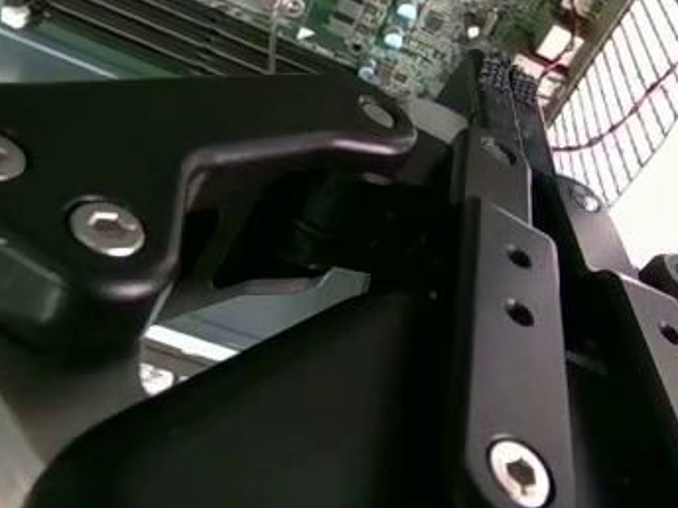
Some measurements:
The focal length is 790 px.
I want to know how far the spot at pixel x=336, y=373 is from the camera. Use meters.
That's 0.081 m.
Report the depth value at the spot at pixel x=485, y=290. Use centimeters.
Somewhere near 8.9 cm.
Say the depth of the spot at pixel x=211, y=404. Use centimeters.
The depth is 7.2 cm.
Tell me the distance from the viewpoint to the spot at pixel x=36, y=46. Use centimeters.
Maybe 36.4 cm.
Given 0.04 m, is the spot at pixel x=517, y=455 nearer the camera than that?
no
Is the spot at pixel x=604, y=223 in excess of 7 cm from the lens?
yes
